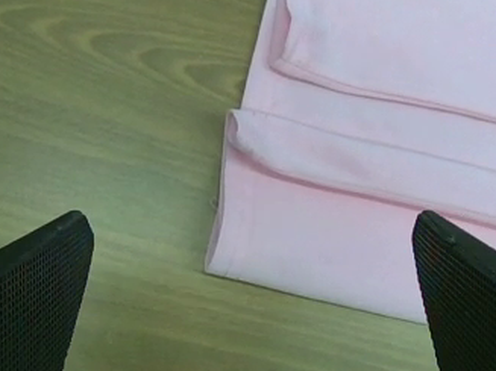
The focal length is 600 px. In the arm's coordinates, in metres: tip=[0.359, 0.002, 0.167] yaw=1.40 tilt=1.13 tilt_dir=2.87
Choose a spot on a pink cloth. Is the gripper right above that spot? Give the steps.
Pink cloth: pixel (443, 71)
Going straight down, the gripper lands at: (196, 262)
Offset right in the picture: about 0.136 m
Offset up in the picture: about 0.109 m
Picture right, in the arm's axes = (cos(yaw), sin(yaw)) = (cos(1.40), sin(1.40)) = (0.170, 0.985)
Picture up, in the arm's axes = (-sin(yaw), cos(yaw)) = (-0.985, 0.170)
Move = offset right * picture right + offset up * picture up = 0.136 * (0.170, 0.985) + 0.109 * (-0.985, 0.170) = (-0.084, 0.152) m
Goal = tip + move = (0.359, 0.002) + (-0.084, 0.152) = (0.275, 0.154) m
Length of the move = sqrt((-0.084)^2 + 0.152^2) = 0.174 m
Lined up (within 0.02 m)? 0.174 >= 0.02, so no
